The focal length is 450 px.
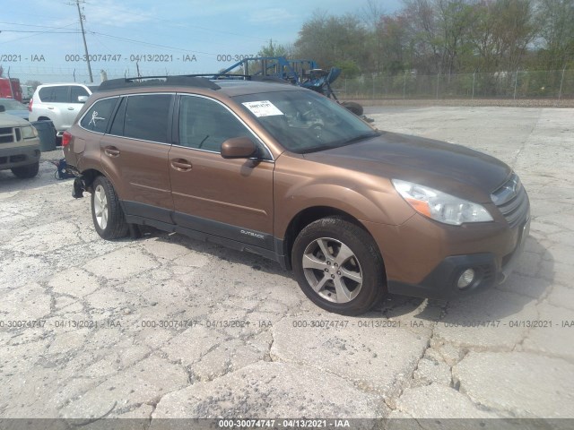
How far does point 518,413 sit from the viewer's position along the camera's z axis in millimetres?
2432

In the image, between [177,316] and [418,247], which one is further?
[177,316]

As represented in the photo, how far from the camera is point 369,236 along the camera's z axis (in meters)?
3.20

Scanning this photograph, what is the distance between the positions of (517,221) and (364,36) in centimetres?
4754

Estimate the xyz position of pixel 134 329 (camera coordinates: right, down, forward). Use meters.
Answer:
(-1.16, 0.87, 3.45)

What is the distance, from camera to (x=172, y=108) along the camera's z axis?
4395 mm

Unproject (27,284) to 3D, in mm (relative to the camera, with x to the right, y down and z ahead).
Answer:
(-2452, 656, 4289)

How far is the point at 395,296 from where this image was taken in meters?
3.76

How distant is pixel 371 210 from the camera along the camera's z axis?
10.1ft

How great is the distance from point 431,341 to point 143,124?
3.44 meters

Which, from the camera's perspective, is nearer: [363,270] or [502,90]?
[363,270]

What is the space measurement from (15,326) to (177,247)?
1.83m

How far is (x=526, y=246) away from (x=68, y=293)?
439cm

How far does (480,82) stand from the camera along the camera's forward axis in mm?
31344

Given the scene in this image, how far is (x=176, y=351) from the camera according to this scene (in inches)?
124

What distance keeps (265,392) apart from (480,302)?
1.89 meters

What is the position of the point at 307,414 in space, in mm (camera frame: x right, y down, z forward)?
(111, 1102, 2508)

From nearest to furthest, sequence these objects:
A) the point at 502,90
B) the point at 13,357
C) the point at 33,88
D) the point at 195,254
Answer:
1. the point at 13,357
2. the point at 195,254
3. the point at 502,90
4. the point at 33,88

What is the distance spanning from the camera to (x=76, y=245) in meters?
5.25

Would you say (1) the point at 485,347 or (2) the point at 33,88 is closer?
(1) the point at 485,347

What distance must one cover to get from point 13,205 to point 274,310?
561 cm

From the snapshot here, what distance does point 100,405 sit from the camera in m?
2.66

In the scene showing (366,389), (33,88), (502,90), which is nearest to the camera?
(366,389)
